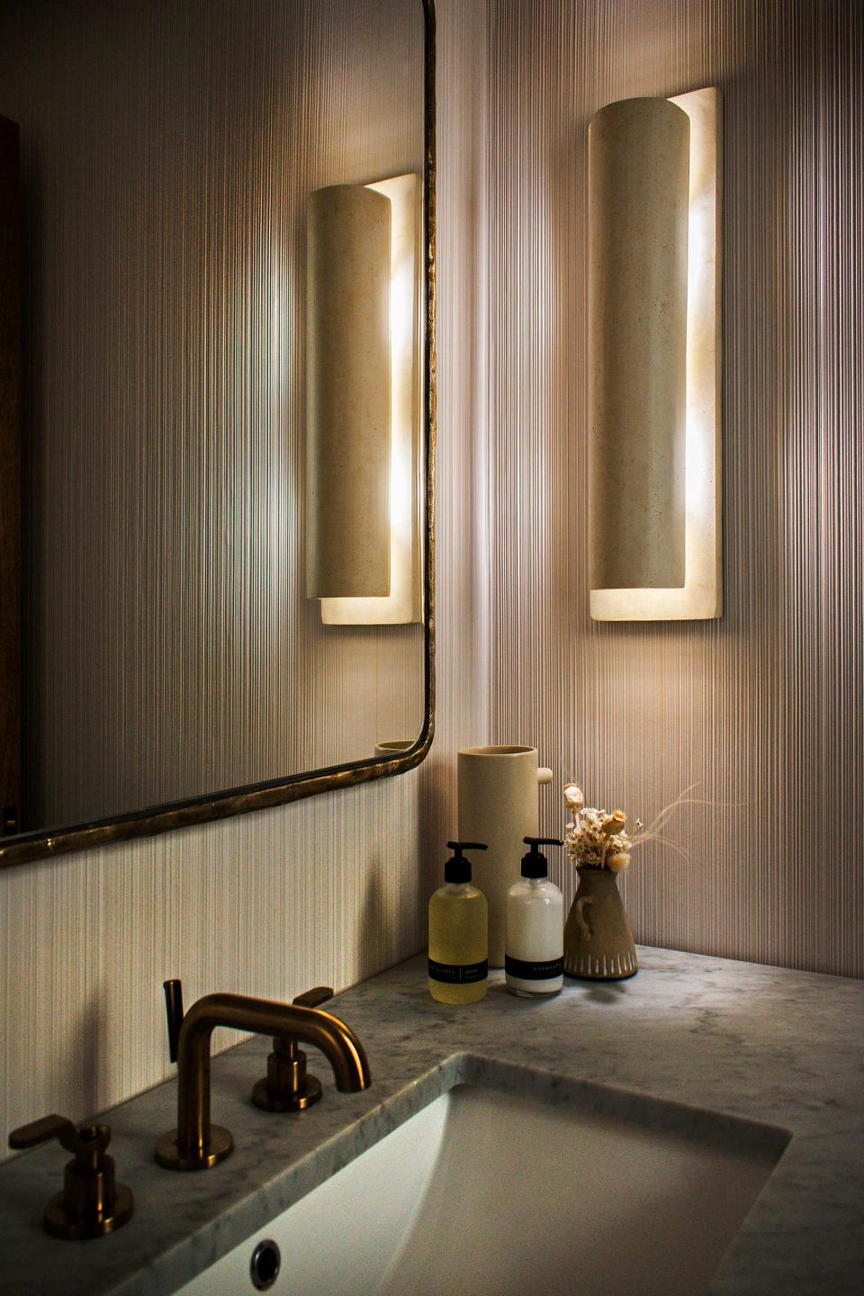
The estimated width of the soap dispenser bottle @ (457, 932) is 0.06 m.
The width of the wall sconce @ (654, 361) is 0.14 m.
The span of the white lotion bottle @ (534, 928) from edge to edge is 0.06 m.
